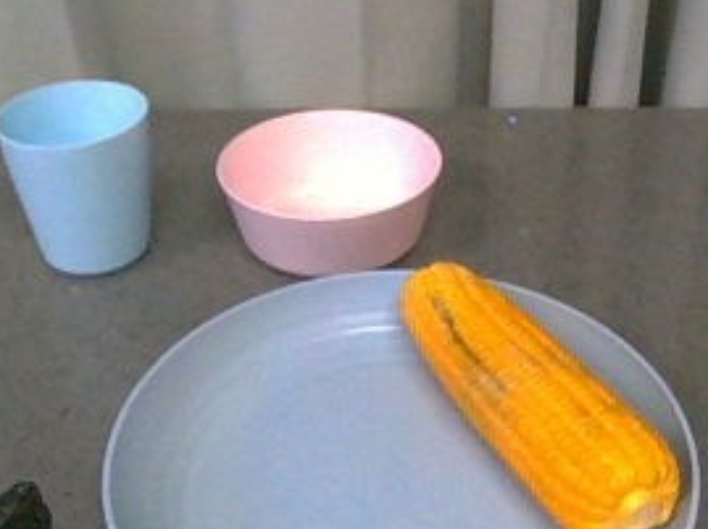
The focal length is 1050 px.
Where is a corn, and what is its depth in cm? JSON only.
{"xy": [598, 469], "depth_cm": 37.1}
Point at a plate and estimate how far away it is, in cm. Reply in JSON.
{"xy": [314, 511], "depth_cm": 40.7}
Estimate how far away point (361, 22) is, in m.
0.68
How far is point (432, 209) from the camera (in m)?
0.61
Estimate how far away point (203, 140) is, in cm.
69.2
